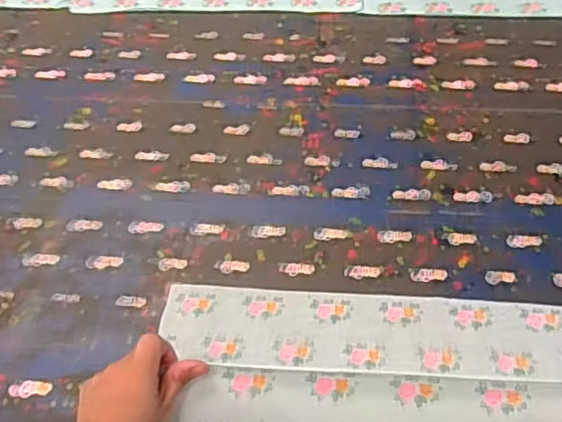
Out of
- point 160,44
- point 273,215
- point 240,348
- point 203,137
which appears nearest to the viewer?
point 240,348

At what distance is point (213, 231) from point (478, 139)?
0.37 metres

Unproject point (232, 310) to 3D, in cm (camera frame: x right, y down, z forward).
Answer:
(-5.2, 11.1, 65.7)

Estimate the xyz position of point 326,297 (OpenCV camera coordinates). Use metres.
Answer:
(0.053, 0.097, 0.659)

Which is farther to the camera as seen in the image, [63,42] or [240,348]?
[63,42]

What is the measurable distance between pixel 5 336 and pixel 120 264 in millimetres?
141

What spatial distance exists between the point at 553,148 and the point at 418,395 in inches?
16.23

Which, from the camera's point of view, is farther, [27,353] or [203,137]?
[203,137]

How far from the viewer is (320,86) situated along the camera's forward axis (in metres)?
0.86

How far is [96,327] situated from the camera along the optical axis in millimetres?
661

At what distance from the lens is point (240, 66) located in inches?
35.23

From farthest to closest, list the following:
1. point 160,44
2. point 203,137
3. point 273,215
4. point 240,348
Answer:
point 160,44 → point 203,137 → point 273,215 → point 240,348

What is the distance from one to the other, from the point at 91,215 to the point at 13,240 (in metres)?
0.10

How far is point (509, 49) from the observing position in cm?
87.2

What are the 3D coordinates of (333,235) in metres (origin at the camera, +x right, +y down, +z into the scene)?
(0.065, 0.029, 0.703)

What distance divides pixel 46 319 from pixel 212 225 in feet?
0.70

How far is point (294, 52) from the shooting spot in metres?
0.91

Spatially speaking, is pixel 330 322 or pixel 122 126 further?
pixel 122 126

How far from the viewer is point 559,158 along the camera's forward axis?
0.74 meters

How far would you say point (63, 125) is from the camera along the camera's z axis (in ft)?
2.77

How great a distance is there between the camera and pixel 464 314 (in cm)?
63.4

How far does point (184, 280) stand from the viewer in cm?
68.3

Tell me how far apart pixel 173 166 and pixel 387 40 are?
39.5 centimetres
